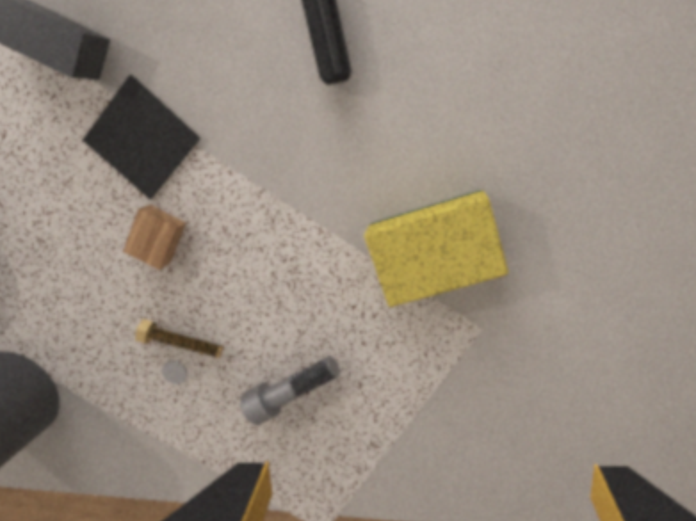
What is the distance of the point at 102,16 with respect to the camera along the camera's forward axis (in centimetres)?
40.1

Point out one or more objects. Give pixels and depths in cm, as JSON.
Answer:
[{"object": "screwdriver", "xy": [324, 24], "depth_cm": 35.9}, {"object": "coin", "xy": [175, 372], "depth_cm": 47.3}, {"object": "block", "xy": [153, 237], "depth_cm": 42.2}, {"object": "tile", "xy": [141, 137], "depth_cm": 41.7}, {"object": "sponge", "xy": [437, 249], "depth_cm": 37.6}, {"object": "bolt", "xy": [296, 384], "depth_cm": 43.5}]

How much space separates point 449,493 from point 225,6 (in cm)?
43.8

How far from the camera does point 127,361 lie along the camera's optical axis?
47.9 centimetres

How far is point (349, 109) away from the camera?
1.289 feet

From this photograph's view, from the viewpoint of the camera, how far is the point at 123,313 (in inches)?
18.35

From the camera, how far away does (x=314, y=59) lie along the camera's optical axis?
1.270ft

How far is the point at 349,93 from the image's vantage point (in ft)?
1.279

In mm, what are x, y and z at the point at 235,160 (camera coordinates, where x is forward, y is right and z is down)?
(416, -83, -75)

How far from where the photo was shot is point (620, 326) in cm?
40.7

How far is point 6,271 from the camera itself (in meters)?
0.470

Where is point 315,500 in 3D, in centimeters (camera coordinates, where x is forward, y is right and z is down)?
(49.4, -2.8, 22.5)
